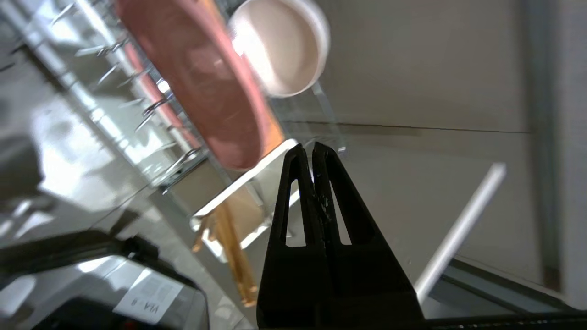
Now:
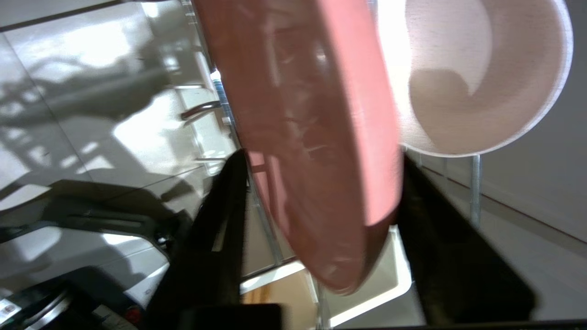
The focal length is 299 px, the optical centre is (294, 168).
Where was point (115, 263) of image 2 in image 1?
[97, 286]
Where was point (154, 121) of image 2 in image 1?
[82, 163]
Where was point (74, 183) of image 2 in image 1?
[16, 247]
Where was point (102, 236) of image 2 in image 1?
[77, 267]
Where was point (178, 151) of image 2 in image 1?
[114, 184]
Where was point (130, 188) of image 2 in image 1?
[77, 232]
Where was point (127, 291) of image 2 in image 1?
[116, 308]
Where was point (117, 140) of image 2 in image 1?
[49, 192]
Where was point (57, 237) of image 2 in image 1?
[32, 283]
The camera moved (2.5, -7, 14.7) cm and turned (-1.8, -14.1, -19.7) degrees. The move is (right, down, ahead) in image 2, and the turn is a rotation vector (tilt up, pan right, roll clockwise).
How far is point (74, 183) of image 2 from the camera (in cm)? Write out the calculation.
Same point in image 1: (16, 247)
Lens distortion: small
Without the rotation = (16, 247) rotated by (1.8, 14.1, 19.7) degrees = (123, 155)
Disparity in x = 123 - 74 = 49 px
Pixels from centre = 123 - 294 = -171 px
Depth = (focal length * move right - pixels from centre * move ahead) / disparity = (299 * 2.5 - (-171) * 14.7) / 49 = (747.5 - (-2513.7)) / 49 = 3261.2 / 49 = 66.6 cm
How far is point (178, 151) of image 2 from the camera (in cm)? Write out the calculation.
Same point in image 1: (114, 184)
Lens distortion: small
Without the rotation = (114, 184) rotated by (1.8, 14.1, 19.7) degrees = (207, 130)
Disparity in x = 207 - 178 = 29 px
Pixels from centre = 207 - 294 = -87 px
Depth = (focal length * move right - pixels from centre * move ahead) / disparity = (299 * 2.5 - (-87) * 14.7) / 29 = (747.5 - (-1278.9)) / 29 = 2026.4 / 29 = 69.9 cm
